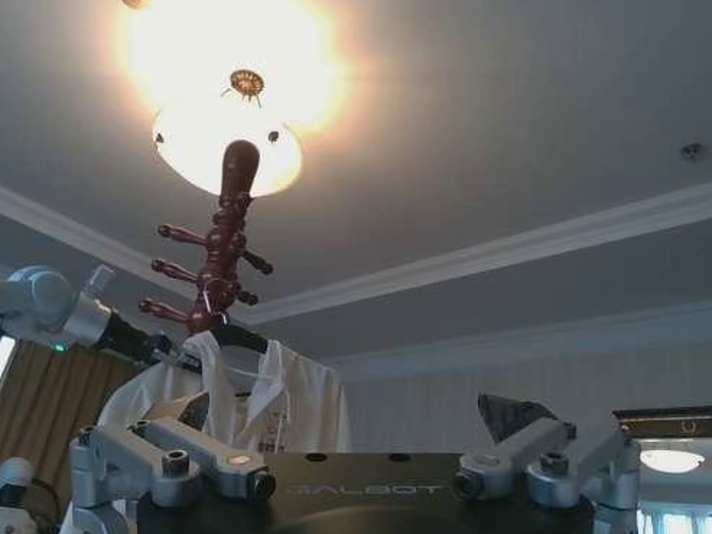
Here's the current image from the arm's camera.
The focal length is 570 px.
### Estimate depth: the spot at pixel (652, 287).
3.29m

### Estimate depth: the spot at pixel (624, 401).
3.49m

### Estimate depth: the spot at pixel (571, 201).
2.85m

### Estimate depth: the spot at pixel (389, 134).
2.54m

### Estimate depth: the spot at pixel (509, 64).
2.12m

### Estimate depth: the spot at pixel (400, 341).
4.54m

### what depth is the spot at pixel (462, 19) at
1.97m

### In the actual world, the spot at pixel (400, 341) is how far from the spot at pixel (509, 64)?
2.78m

